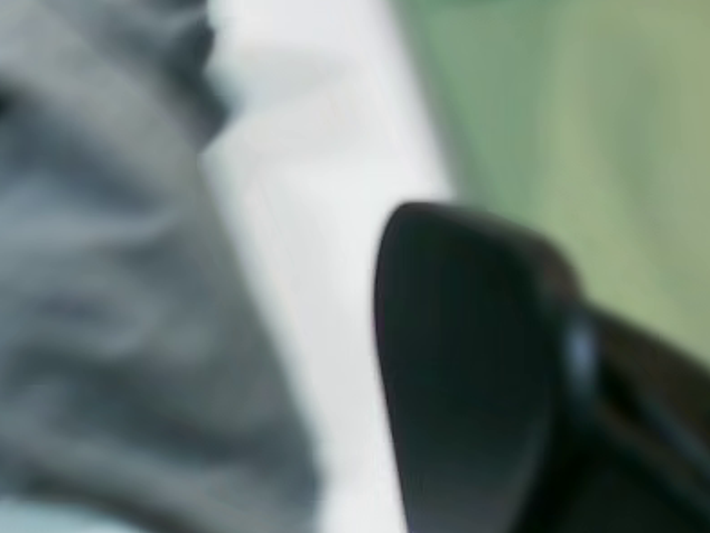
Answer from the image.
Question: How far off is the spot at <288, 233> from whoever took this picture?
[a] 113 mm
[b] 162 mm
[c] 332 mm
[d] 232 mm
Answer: c

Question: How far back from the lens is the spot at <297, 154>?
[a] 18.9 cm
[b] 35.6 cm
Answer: b

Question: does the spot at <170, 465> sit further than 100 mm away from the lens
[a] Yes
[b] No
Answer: a

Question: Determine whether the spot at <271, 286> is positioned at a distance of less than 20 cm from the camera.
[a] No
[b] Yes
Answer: a

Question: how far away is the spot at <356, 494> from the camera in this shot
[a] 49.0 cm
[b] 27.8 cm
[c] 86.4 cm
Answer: b

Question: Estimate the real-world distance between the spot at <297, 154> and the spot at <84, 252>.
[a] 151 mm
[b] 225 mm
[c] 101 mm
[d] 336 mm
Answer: c

